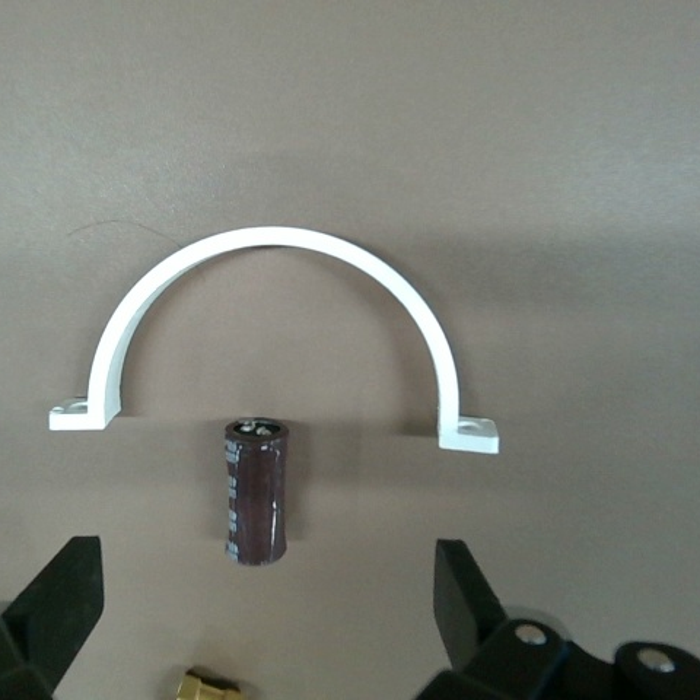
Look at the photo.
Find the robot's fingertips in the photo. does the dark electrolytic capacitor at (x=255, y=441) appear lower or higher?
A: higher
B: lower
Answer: A: higher
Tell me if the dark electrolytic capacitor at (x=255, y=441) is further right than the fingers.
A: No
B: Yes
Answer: A: No
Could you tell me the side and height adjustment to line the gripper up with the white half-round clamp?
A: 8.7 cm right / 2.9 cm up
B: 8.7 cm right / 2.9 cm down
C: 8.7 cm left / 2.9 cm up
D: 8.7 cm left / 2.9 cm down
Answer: C: 8.7 cm left / 2.9 cm up
